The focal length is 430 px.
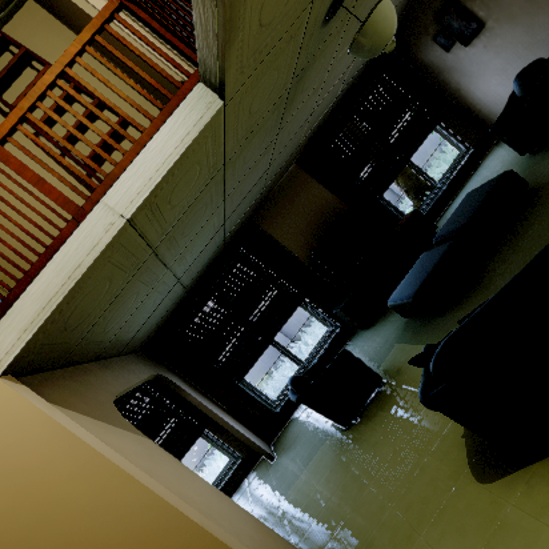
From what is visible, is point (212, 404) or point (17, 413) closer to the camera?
point (17, 413)

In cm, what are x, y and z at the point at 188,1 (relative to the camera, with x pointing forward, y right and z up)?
(276, -52, 162)

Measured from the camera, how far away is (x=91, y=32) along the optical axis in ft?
10.3

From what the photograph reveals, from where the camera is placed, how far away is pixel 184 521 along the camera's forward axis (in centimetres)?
250

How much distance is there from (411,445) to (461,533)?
1148mm

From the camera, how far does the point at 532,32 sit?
6790 mm

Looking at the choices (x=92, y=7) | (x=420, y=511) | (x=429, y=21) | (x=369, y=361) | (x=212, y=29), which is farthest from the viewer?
(x=429, y=21)

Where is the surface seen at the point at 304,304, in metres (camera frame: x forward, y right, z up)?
(7.83, 0.54, -0.59)

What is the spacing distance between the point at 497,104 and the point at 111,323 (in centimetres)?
776

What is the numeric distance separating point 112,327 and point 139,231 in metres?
1.56

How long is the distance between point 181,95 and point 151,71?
1600mm

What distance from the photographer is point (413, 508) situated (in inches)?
117

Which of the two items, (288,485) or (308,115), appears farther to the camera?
(308,115)

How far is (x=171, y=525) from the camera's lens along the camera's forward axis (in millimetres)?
2484

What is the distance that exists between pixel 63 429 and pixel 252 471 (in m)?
5.44

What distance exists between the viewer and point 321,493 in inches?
172

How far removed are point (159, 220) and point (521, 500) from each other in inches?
118

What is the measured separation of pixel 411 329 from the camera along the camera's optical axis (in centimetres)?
552

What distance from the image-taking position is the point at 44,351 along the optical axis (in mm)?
2939

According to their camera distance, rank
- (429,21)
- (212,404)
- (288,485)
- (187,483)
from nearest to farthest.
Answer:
(187,483) < (288,485) < (212,404) < (429,21)

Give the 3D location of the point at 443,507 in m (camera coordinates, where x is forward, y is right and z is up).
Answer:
(2.74, 1.14, -1.58)

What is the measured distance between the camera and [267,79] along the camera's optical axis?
11.3 feet

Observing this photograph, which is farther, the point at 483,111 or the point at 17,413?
the point at 483,111
